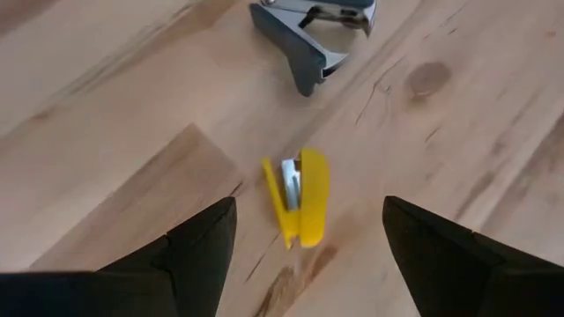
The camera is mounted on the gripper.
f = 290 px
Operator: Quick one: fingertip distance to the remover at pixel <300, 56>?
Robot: ~65mm
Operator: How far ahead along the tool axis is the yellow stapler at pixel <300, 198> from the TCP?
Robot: ~7mm
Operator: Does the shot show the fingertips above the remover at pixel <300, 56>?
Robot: no
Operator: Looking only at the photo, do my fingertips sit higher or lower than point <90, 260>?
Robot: higher
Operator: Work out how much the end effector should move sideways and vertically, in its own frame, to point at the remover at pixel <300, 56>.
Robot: left 5mm, up 54mm
